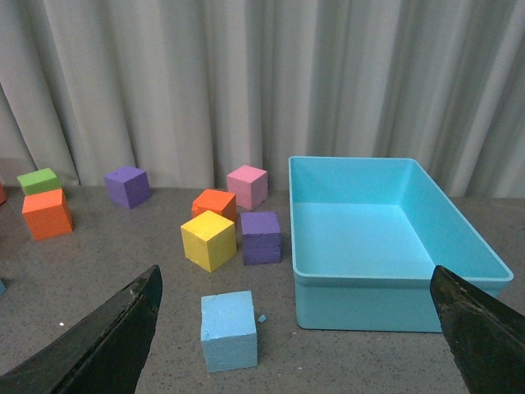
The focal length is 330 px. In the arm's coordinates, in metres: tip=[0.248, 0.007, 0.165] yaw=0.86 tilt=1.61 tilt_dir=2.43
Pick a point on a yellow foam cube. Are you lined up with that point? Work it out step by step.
Yellow foam cube: pixel (208, 234)
Spot straight below the gripper: below the image
Error right in the image ~ -0.095 m
Error up in the image ~ 0.320 m
Image right, in the arm's axes = (cos(yaw), sin(yaw)) = (cos(0.86), sin(0.86)) = (0.652, 0.758)
Image up, in the arm's axes = (-sin(yaw), cos(yaw)) = (-0.758, 0.652)
Move = error right * image right + error up * image up = -0.095 * (0.652, 0.758) + 0.320 * (-0.758, 0.652) = (-0.304, 0.137) m
Goal = tip + move = (0.248, 0.007) + (-0.304, 0.137) = (-0.056, 0.144) m
Length of the move = sqrt((-0.304)**2 + 0.137**2) = 0.333 m
Lined up (within 0.02 m)? 0.333 >= 0.02, so no
